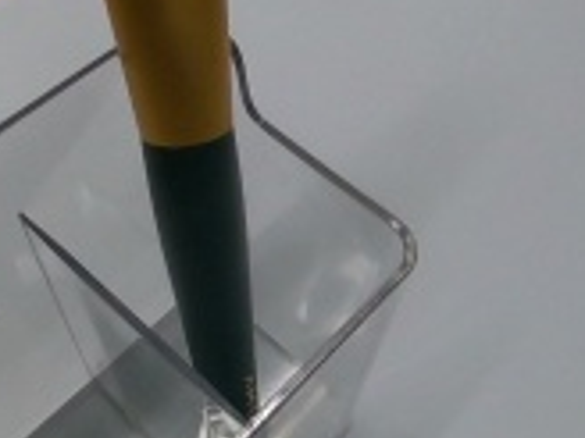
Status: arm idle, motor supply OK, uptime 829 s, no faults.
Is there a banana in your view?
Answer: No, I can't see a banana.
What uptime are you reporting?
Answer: My uptime is 829 s.
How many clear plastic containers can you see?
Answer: Just one.
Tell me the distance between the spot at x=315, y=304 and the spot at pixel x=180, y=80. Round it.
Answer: 8 centimeters.
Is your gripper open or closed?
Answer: I can't tell, because my gripper isn't clearly visible in this view.
